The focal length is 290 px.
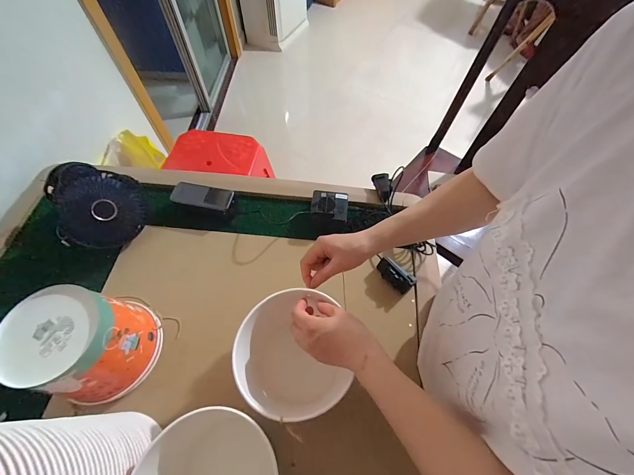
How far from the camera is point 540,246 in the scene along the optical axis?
232 millimetres

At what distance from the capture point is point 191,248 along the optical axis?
2.007 feet

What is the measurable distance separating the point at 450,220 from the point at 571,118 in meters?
0.186

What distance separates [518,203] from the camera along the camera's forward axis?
10.66 inches

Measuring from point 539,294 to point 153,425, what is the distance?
53.0cm

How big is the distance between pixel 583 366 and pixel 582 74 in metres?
0.217

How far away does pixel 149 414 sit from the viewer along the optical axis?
46.0 centimetres

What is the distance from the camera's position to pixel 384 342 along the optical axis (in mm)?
521

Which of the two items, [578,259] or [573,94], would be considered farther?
[573,94]

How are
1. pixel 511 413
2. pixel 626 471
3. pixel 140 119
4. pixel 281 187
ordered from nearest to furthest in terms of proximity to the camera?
1. pixel 626 471
2. pixel 511 413
3. pixel 281 187
4. pixel 140 119

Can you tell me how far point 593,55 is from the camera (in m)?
0.219

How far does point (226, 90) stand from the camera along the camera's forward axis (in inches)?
90.95

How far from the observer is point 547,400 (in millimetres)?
192

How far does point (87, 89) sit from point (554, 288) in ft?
4.791

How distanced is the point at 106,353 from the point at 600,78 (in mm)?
600

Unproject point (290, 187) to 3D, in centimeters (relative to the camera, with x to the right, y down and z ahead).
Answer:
(-6.3, -11.8, 68.2)

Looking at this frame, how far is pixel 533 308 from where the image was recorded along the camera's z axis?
0.737 ft

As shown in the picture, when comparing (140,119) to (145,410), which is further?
(140,119)

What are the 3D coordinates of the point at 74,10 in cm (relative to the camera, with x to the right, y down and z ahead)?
(-73.3, -68.7, 88.1)

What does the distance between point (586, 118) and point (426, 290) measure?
0.399m

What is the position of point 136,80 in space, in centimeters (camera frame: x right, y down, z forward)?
(-73.0, -63.7, 117.7)

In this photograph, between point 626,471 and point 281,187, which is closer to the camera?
point 626,471

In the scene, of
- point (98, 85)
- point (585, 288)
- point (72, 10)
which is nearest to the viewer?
point (585, 288)
